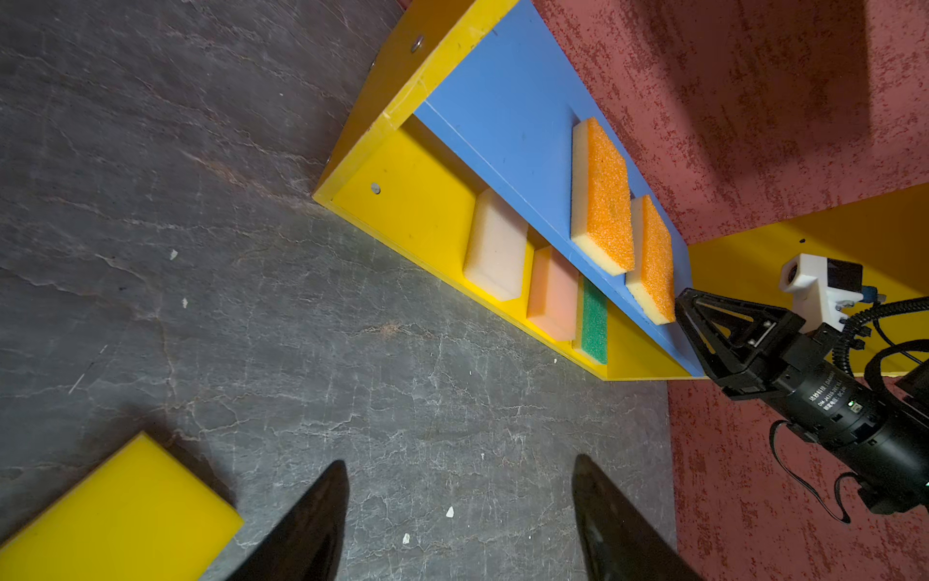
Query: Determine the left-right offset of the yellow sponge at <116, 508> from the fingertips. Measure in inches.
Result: left: 6.3
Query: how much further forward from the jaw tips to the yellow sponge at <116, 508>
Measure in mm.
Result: 34
